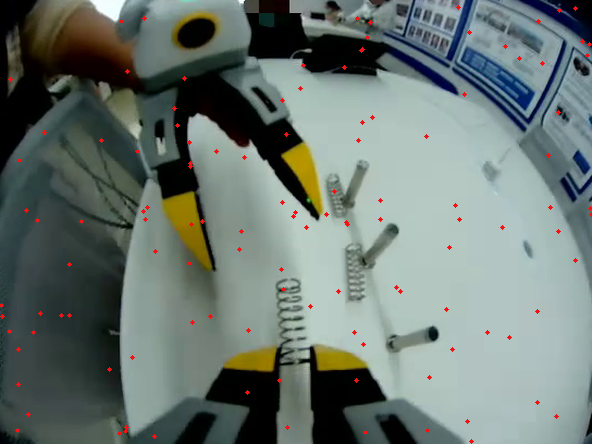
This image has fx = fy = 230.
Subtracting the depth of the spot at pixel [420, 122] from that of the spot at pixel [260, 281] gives -22.3 centimetres.
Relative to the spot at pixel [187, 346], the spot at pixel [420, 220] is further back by 9.8 centimetres.
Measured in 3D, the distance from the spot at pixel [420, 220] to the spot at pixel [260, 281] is 19.8 centimetres.
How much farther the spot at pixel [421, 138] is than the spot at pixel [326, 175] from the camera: 9.6 centimetres.
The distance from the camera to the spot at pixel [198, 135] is 30.3 centimetres.
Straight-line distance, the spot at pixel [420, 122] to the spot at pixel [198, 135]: 43.7 centimetres.
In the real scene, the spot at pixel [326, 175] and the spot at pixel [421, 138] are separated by 24.5 centimetres, point to point.
